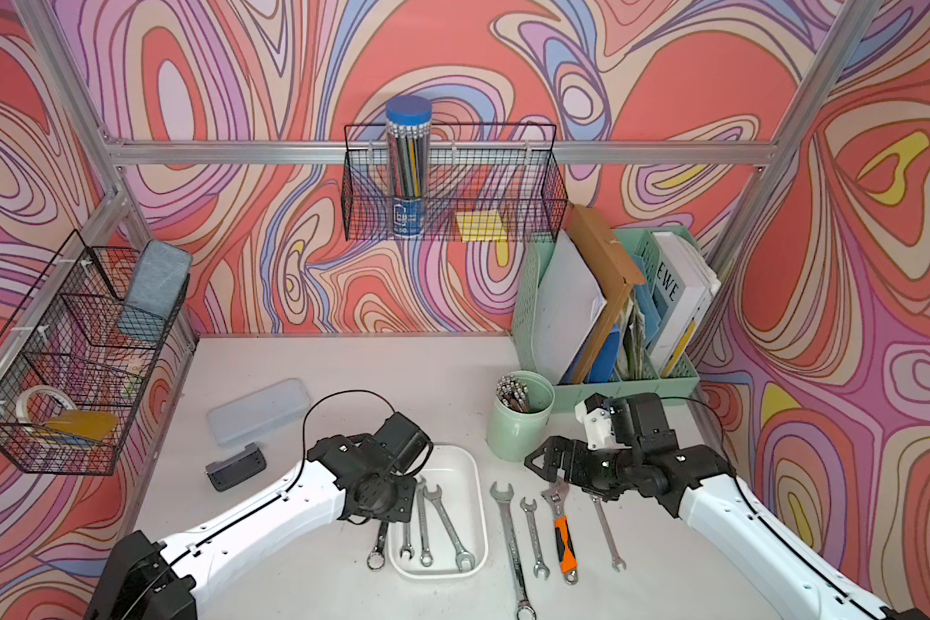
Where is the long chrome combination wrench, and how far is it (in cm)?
(526, 614), 82.9 cm
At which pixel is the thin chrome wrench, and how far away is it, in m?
(616, 562), 0.881 m
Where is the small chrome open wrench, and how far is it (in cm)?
(541, 568), 87.8 cm
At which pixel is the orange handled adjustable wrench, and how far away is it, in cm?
(564, 540), 89.7 cm
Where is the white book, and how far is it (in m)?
(686, 287), 0.937 m
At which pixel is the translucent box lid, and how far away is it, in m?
(257, 412), 1.117 m
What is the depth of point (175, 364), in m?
1.214
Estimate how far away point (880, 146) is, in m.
0.726
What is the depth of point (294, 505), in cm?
51.8
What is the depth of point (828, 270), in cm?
81.6
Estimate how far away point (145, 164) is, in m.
0.941
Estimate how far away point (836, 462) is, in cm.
80.0
